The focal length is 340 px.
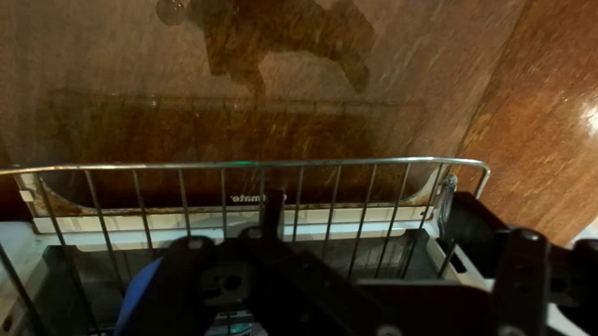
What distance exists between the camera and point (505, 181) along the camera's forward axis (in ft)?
1.018

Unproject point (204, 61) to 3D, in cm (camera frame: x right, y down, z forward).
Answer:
(-5.9, -6.5, 20.7)

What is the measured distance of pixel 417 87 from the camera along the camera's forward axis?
24.1 centimetres

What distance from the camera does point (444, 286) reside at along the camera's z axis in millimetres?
96

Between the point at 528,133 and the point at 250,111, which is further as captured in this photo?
the point at 528,133

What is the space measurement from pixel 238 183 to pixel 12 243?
0.146 metres

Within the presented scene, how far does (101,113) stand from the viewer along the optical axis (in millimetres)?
213

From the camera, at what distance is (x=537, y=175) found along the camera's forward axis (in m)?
0.313

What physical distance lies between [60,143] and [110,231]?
6.7 cm

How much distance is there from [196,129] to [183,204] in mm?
53

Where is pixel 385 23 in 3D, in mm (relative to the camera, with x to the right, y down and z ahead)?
(52, -91, 212)

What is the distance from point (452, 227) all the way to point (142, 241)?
0.672 feet

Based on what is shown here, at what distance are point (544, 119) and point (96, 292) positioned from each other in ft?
1.228

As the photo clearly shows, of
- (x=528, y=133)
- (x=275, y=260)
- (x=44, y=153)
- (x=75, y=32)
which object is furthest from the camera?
(x=528, y=133)

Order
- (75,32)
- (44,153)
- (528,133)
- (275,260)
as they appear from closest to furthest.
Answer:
1. (275,260)
2. (75,32)
3. (44,153)
4. (528,133)

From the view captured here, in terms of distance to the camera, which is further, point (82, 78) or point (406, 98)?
point (406, 98)

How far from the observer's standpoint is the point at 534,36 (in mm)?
234

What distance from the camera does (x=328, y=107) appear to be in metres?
0.238

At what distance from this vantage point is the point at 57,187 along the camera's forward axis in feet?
0.763

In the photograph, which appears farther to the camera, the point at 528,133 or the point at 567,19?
the point at 528,133

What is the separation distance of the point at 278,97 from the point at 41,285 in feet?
0.641

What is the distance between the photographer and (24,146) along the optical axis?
0.710ft

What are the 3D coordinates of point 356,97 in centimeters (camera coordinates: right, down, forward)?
(3.8, -5.0, 23.8)
